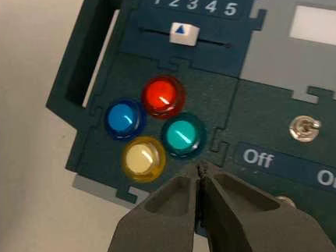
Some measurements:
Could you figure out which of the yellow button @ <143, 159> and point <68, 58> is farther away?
point <68, 58>

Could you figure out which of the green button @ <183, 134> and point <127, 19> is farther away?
point <127, 19>

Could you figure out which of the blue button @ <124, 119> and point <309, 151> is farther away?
blue button @ <124, 119>

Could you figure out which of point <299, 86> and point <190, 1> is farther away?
point <190, 1>

